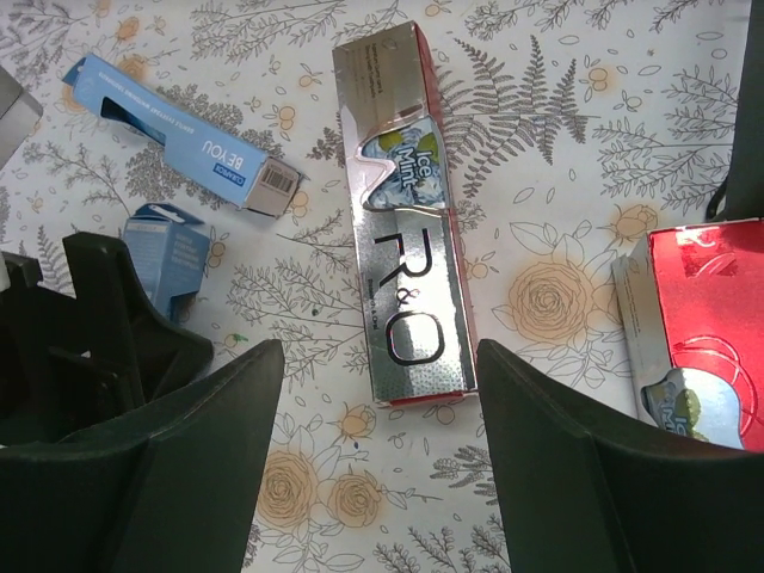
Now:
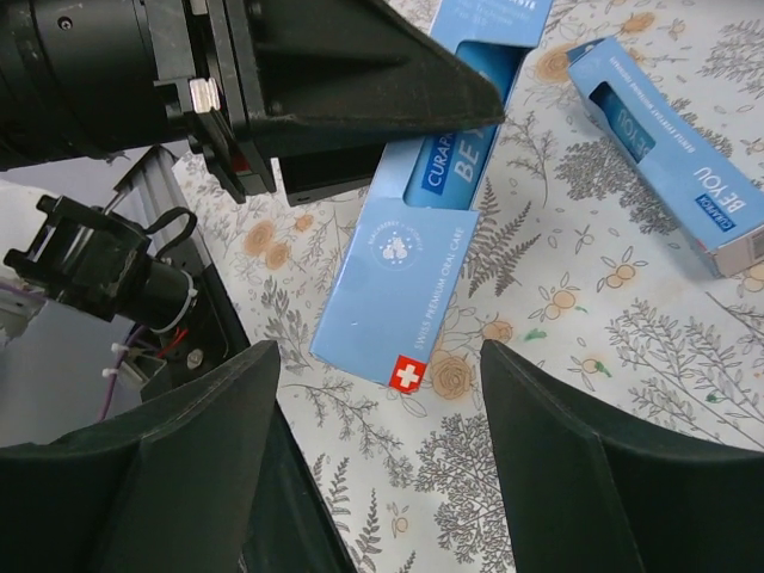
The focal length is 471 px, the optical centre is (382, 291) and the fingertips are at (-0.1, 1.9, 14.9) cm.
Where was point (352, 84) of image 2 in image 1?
out of view
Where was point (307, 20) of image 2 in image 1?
out of view
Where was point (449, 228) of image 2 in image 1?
out of view
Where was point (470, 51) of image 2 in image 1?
out of view
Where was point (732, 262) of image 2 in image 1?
[270, 203]
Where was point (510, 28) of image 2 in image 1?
out of view
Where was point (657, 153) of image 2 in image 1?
[171, 144]
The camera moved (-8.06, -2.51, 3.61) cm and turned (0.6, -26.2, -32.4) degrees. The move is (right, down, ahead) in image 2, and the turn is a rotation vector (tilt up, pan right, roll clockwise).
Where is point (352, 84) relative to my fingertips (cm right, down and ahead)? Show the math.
Match in image 1: out of view, so can't triangulate
Depth: about 14.0 cm
Right of the camera = (x - centre x) * depth / focal length = (352 - 382) * 14.0 / 471 = -0.9 cm
Down from the camera = (y - centre y) * depth / focal length = (84 - 291) * 14.0 / 471 = -6.2 cm
Offset = (right, down, depth) - fingertips = (-0.9, -6.2, 14.0) - (-0.1, 1.9, 14.9) = (-0.8, -8.1, -0.9) cm
Would the fingertips close on that exact spot? no
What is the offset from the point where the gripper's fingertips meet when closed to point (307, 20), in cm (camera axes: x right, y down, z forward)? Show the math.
Match in image 1: out of view, so can't triangulate
Depth: about 13.8 cm
Right of the camera = (x - centre x) * depth / focal length = (307 - 382) * 13.8 / 471 = -2.2 cm
Down from the camera = (y - centre y) * depth / focal length = (20 - 291) * 13.8 / 471 = -7.9 cm
Offset = (right, down, depth) - fingertips = (-2.2, -7.9, 13.8) - (-0.1, 1.9, 14.9) = (-2.1, -9.8, -1.1) cm
Would the fingertips close on that exact spot? no
